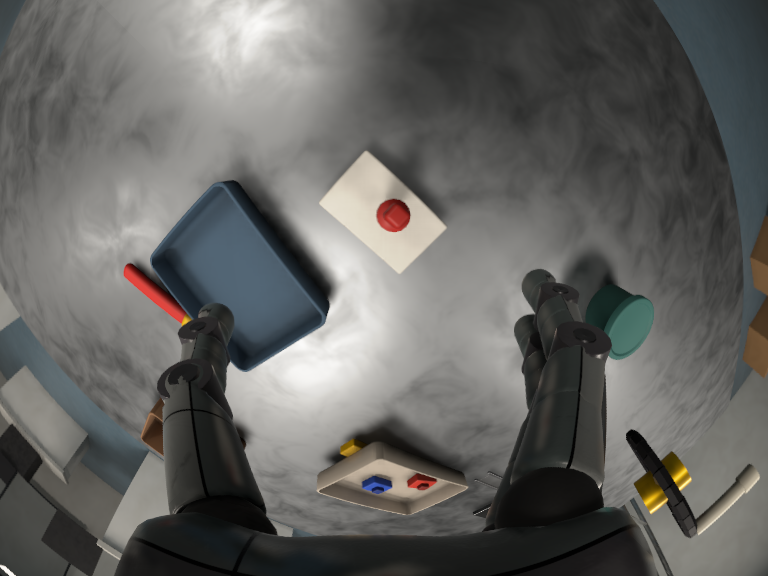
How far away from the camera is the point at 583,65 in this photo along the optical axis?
0.557 feet

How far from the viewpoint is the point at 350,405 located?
304 millimetres

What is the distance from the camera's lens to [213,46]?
0.16m

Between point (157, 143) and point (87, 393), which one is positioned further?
point (87, 393)

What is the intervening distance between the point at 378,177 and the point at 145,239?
234 millimetres

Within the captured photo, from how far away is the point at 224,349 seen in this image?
10.2 centimetres

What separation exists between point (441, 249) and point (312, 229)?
10.5 cm

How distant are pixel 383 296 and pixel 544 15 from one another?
29.8cm

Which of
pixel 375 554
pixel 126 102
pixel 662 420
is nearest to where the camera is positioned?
pixel 375 554

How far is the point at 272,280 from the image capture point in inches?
9.53

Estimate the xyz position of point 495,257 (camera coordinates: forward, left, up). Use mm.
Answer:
(242, -95, 26)

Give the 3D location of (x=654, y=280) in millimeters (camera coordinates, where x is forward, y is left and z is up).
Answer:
(255, -326, 9)

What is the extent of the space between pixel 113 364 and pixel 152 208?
25.6 cm

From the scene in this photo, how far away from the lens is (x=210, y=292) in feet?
0.80

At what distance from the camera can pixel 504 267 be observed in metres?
0.24

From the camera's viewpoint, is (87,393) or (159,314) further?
(87,393)

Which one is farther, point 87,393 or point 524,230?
point 87,393

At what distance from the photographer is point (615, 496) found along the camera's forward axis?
0.53 meters

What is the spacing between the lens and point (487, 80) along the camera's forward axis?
0.601 ft

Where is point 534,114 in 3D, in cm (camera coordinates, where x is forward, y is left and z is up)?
(19.3, -12.3, 14.2)

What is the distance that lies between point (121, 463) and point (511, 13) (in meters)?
3.93

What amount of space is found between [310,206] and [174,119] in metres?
0.15

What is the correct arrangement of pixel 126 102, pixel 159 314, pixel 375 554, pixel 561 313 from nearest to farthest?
pixel 375 554
pixel 561 313
pixel 126 102
pixel 159 314
